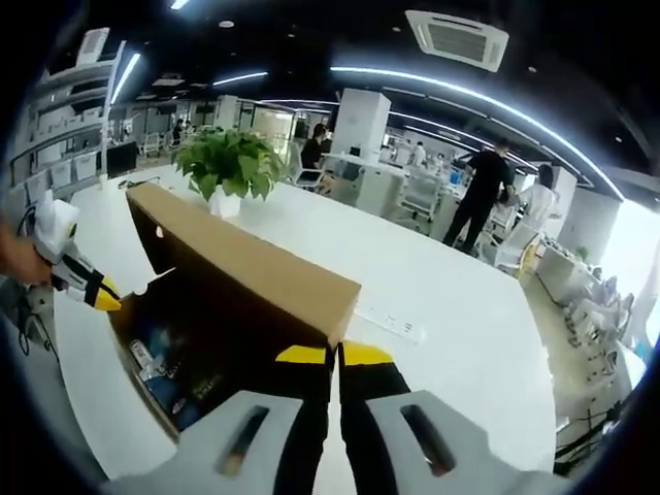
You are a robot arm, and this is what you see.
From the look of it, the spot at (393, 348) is 0.4 metres from the camera.
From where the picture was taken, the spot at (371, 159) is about 3.7 metres away.
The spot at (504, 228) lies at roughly 3.7 metres from the camera.
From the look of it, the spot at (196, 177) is 0.6 metres from the camera.
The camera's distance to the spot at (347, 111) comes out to 4.9 metres.
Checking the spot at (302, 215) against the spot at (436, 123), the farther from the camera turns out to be the spot at (436, 123).
